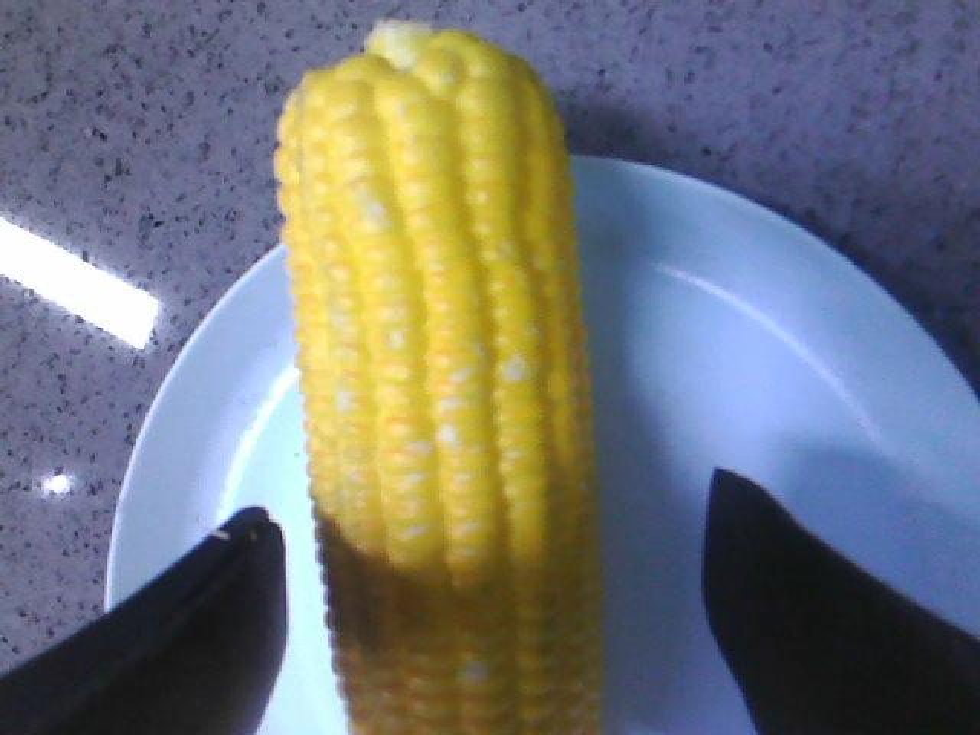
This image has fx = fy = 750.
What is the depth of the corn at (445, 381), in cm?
11.9
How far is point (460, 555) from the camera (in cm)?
11.2
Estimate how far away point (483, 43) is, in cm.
12.0
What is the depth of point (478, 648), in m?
0.11
